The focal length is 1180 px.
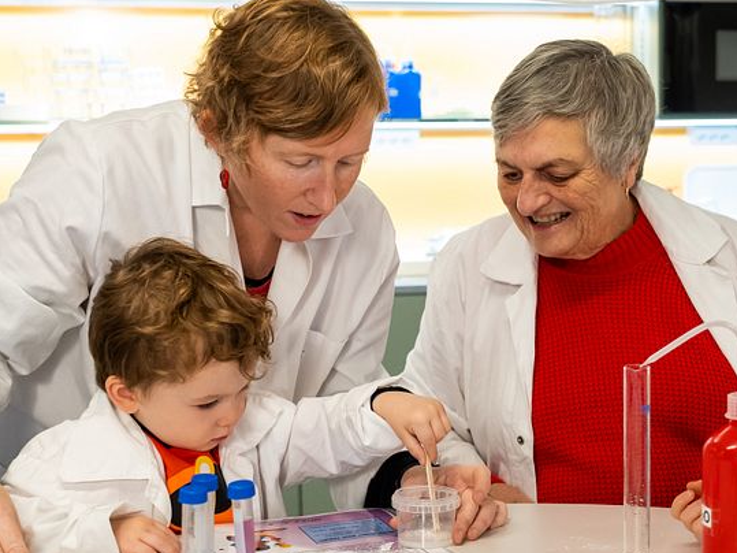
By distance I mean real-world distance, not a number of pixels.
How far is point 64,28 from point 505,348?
260 centimetres

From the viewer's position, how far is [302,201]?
1.64m

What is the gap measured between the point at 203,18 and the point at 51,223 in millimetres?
2754

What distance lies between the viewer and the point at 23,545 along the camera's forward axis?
1314mm

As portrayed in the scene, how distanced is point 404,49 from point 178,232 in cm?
275

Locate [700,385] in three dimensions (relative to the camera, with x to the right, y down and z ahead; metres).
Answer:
(0.55, 0.18, 1.96)

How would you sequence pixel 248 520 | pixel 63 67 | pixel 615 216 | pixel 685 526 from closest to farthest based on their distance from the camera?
1. pixel 248 520
2. pixel 685 526
3. pixel 615 216
4. pixel 63 67

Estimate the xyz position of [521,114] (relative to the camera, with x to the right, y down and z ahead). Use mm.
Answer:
(253, -267, 1950)

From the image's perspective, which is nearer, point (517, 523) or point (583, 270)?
point (517, 523)

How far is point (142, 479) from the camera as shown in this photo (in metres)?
1.61

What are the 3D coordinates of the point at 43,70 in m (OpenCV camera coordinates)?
(-1.11, -0.70, 4.02)

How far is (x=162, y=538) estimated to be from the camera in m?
1.46

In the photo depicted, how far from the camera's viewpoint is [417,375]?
2.23 metres

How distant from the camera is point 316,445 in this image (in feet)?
5.78

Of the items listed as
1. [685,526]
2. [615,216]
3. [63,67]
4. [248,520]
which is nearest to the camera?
[248,520]

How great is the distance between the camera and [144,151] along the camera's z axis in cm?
178

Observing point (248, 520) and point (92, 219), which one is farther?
point (92, 219)

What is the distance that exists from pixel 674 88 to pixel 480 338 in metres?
2.37

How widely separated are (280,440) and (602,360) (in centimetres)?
60

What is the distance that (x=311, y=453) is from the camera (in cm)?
177

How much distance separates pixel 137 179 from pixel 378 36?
2751 millimetres

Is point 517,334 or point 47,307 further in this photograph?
point 517,334

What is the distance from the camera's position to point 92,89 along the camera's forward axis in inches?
152
